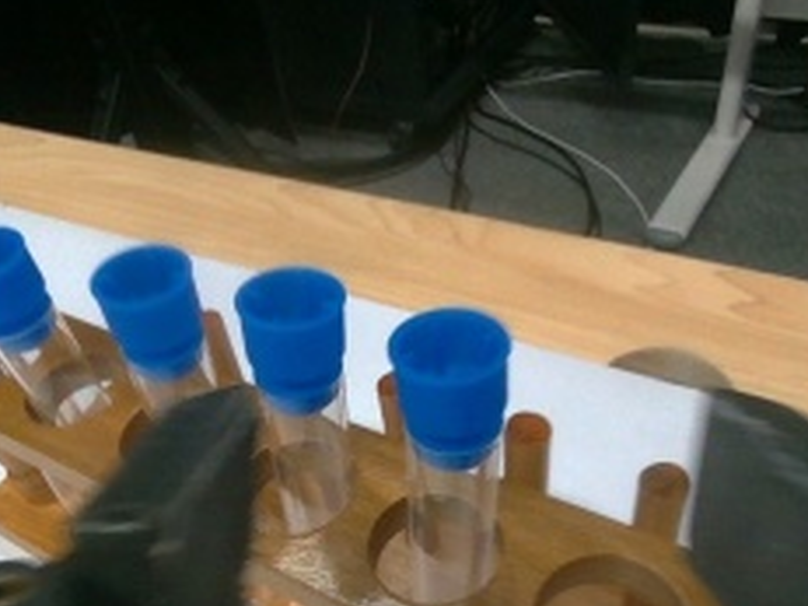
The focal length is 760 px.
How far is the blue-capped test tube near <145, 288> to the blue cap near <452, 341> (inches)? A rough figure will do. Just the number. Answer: 2
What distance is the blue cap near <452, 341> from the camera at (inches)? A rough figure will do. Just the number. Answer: 4
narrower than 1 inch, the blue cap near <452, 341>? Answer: Yep.
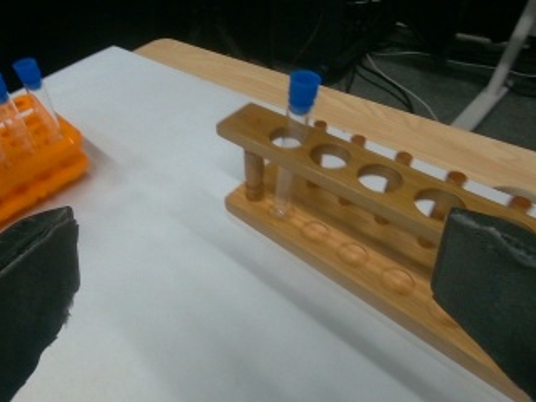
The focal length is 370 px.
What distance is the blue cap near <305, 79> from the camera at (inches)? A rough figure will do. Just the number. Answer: 8
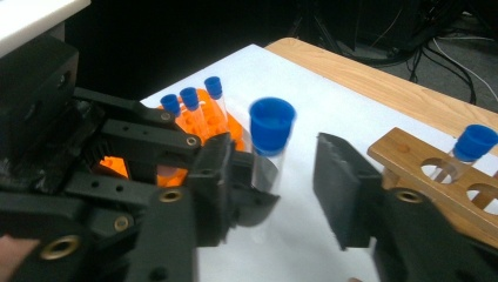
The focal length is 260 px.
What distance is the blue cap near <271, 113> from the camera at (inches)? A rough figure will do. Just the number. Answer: 4
